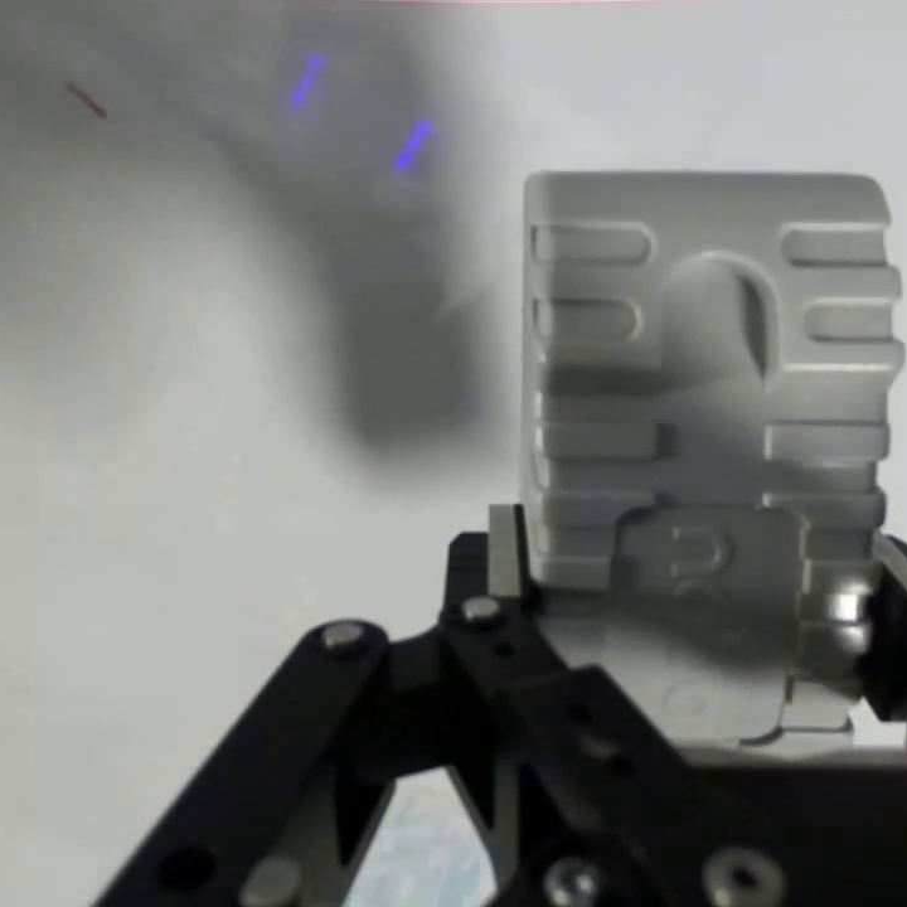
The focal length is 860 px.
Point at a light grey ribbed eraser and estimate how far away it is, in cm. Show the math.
Pixel: (713, 281)
Edge pixels: (523, 454), (882, 457)
Size in pixels = √((882 - 523)² + (457 - 454)²) = 359 px
True size ≈ 5.7 cm
Depth = focal length · true size / size in pixels = 860 · 5.7 / 359 = 13.7 cm
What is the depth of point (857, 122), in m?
0.405
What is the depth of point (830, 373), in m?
0.133
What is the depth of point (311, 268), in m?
0.307
